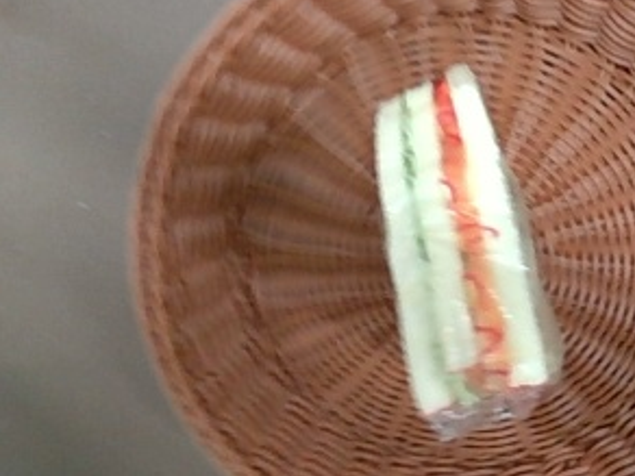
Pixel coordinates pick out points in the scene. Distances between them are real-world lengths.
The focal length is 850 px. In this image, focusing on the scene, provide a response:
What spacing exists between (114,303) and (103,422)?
0.068 m

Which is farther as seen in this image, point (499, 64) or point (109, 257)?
point (109, 257)

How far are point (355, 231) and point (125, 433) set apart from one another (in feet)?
0.576

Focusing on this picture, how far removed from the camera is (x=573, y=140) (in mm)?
370

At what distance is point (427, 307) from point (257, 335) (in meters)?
0.141

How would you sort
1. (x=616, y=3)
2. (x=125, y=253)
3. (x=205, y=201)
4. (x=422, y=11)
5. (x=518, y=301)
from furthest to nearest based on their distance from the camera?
(x=125, y=253)
(x=205, y=201)
(x=422, y=11)
(x=616, y=3)
(x=518, y=301)

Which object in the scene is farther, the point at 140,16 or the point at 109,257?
the point at 109,257

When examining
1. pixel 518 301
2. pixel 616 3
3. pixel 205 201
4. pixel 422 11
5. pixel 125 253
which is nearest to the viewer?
pixel 518 301

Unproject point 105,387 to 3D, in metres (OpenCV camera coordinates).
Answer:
(-0.112, 0.081, 0.463)

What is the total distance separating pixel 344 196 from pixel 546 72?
108mm

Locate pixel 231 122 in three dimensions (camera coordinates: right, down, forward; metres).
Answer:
(-0.037, -0.051, 0.388)

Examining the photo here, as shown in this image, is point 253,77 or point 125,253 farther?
point 125,253

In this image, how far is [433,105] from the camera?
346mm

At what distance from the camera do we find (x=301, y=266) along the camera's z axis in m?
0.413

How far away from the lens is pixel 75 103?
43.5cm

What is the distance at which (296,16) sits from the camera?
14.20 inches

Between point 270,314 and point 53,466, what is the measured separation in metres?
0.162

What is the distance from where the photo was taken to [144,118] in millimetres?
429

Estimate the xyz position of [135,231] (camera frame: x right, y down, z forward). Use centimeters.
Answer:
(-7.8, -0.2, 38.2)

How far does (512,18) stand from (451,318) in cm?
15.2

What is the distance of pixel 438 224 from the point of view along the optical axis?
31.7 centimetres

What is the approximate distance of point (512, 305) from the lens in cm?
29.3

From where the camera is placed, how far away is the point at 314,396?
1.396ft
